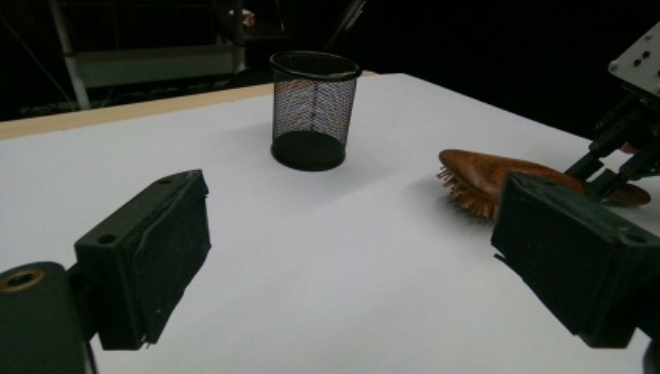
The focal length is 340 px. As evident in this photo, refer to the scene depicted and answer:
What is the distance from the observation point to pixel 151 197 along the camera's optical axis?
80 millimetres

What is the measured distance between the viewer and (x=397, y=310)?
0.731 feet

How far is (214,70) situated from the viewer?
1757 mm

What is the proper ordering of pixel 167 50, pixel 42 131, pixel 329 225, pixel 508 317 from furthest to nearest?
pixel 167 50 > pixel 42 131 > pixel 329 225 > pixel 508 317

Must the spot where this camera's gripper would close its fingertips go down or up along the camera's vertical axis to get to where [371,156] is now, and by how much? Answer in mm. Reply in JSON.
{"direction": "up", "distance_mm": 43}

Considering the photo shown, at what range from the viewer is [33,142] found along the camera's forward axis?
0.333 meters

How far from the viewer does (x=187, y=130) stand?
39.5 cm

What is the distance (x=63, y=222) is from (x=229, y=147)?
6.56 inches

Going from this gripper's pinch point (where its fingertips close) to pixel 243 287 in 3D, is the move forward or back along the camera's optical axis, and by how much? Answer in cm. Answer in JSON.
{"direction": "forward", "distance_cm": 11.0}

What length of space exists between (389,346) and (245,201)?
168 millimetres

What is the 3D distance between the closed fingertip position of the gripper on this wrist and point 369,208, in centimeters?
20.1

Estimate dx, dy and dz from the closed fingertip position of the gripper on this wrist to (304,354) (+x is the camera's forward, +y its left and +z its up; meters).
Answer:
(0.077, 0.024, -0.087)

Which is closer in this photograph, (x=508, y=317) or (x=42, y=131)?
(x=508, y=317)

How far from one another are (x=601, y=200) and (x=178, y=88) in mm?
2130

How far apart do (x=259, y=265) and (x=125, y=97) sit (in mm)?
1991

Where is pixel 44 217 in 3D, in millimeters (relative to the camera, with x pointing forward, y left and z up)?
(253, 215, -23)

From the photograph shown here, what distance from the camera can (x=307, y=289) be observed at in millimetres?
229

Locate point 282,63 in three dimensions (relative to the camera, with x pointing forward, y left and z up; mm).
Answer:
(334, 47, 123)

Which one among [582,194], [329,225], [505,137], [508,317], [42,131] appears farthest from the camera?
[505,137]

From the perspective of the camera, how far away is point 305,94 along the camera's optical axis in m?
0.305

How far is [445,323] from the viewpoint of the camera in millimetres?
219

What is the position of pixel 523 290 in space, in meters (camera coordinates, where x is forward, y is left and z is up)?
(0.251, -0.145, -0.077)

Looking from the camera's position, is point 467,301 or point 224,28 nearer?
point 467,301

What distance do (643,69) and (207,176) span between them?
381mm

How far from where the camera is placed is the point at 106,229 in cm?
6.6

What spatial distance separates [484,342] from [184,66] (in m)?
1.781

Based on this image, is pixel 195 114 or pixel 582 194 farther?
pixel 195 114
